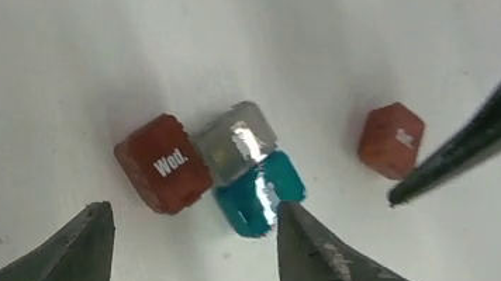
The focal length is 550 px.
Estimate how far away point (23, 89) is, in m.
0.234
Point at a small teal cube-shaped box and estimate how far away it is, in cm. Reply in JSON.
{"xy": [256, 194], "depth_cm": 25.5}
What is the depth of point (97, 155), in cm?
24.5
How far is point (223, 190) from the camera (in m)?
0.256
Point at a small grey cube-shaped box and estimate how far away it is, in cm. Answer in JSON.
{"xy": [238, 141], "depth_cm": 25.5}
